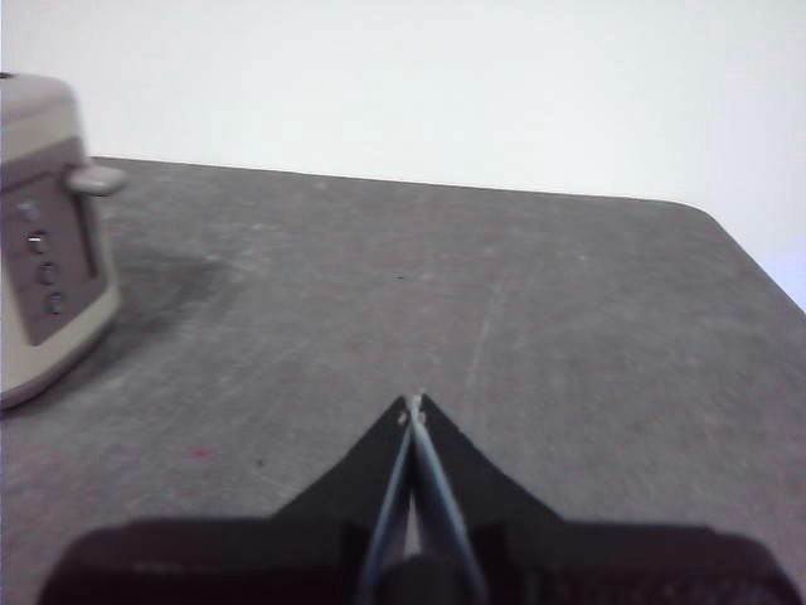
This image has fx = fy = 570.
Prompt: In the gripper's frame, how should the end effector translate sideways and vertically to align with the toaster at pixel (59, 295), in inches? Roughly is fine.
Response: Left by 9 in, down by 2 in

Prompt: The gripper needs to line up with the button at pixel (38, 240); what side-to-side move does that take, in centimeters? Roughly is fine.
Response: Left by 22 cm

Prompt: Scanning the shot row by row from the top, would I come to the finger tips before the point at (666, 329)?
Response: No

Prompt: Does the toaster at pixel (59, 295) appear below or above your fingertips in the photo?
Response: Above

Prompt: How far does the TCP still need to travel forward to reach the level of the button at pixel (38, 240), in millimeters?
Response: 220 mm

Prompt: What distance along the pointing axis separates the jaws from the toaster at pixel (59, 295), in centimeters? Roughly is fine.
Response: 23 cm

